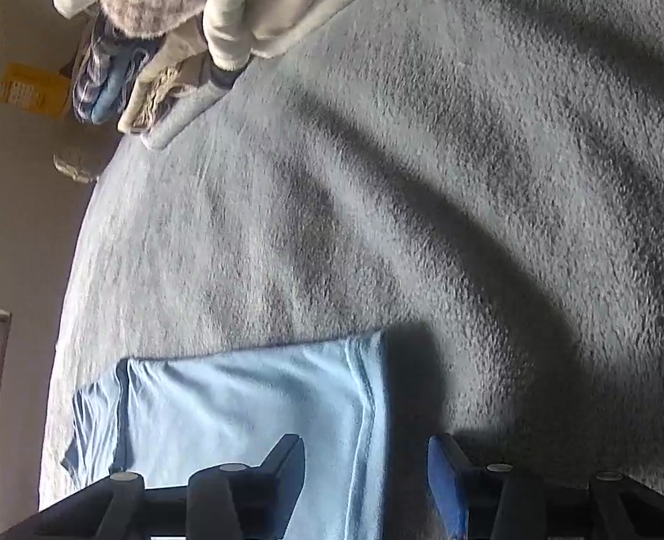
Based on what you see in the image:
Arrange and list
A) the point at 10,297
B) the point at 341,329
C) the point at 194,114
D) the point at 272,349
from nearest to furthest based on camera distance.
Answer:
1. the point at 341,329
2. the point at 272,349
3. the point at 194,114
4. the point at 10,297

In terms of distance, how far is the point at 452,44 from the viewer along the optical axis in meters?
0.185

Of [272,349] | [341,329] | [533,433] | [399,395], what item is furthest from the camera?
[272,349]

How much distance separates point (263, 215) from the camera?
10.50 inches

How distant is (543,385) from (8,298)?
5.834 ft

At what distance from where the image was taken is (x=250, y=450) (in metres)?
0.215

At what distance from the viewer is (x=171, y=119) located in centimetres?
48.4

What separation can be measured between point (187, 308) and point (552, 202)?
0.822 ft

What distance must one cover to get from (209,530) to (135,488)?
0.020 metres

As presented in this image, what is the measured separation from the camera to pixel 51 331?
1.536m

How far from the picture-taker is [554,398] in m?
0.121

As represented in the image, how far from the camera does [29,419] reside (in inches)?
56.26

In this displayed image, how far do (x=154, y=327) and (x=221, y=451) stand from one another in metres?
0.164

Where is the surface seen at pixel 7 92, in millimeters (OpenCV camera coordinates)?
(-1126, -647, 1395)

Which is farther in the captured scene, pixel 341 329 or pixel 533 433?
pixel 341 329

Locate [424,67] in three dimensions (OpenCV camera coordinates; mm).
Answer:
(37, -86, 195)

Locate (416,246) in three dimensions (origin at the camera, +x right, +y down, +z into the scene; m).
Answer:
(0.028, -0.008, 0.169)

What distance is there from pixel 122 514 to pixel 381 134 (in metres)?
0.174

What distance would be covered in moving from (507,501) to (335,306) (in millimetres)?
129

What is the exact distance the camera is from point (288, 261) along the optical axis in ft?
0.764

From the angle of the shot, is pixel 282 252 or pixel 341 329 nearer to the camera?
pixel 341 329

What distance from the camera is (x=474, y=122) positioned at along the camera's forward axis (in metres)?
0.168

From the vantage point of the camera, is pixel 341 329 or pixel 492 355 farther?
pixel 341 329
